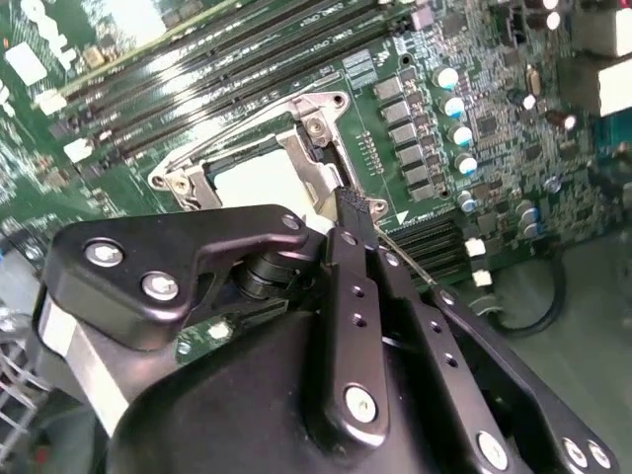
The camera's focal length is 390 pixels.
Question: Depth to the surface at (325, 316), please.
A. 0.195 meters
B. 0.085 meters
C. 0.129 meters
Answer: B

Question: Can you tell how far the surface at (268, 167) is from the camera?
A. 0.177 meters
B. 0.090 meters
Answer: A

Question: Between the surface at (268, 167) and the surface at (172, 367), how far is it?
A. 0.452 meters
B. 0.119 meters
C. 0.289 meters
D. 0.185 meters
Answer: B

